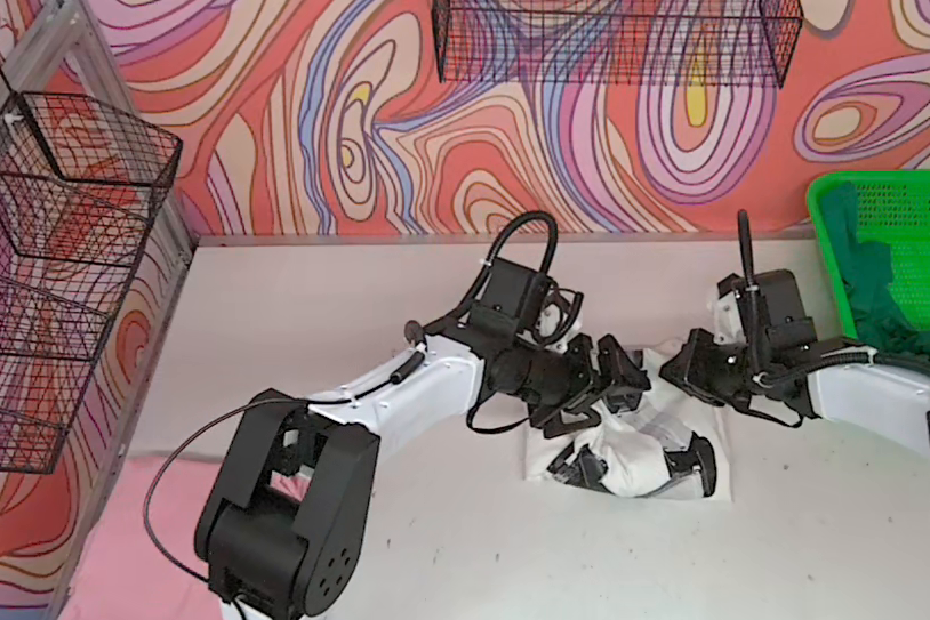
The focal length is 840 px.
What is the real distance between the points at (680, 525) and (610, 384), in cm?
21.7
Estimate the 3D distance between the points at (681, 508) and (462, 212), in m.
0.555
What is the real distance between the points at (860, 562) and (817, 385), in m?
0.298
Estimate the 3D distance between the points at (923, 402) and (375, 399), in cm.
39.7
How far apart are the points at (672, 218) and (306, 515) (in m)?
0.865
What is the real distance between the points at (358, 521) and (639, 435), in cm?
49.5
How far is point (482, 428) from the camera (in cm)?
81.4
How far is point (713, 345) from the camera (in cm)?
92.9
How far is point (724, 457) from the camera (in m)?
0.975
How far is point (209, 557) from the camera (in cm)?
55.0
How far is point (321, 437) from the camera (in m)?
0.568
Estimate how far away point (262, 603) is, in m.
0.559
